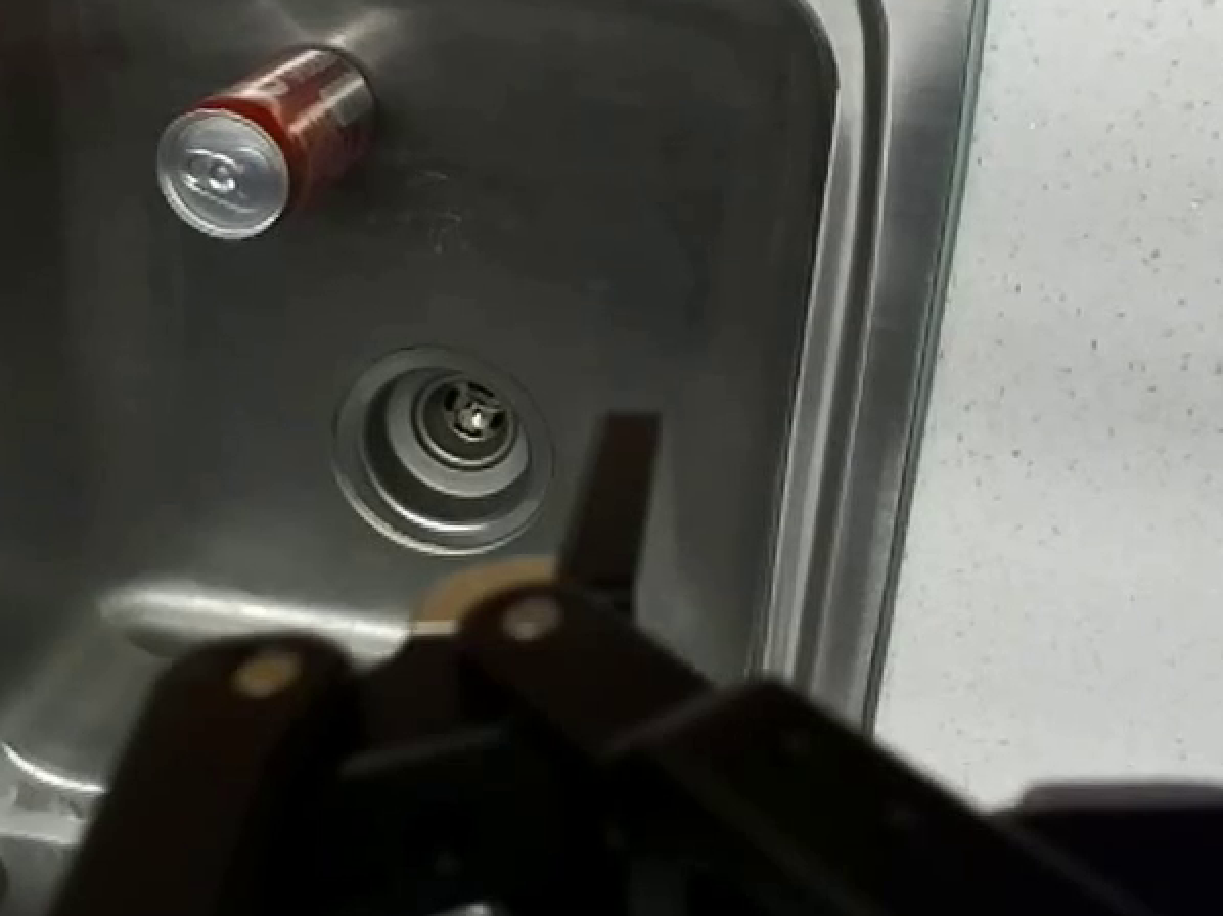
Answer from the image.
Please check if the can at [273, 131]'s width goes beyond 20 millimetres. True or false?
true
The drain at [436, 428] vs the can at [273, 131], which is nearer the lens?
the can
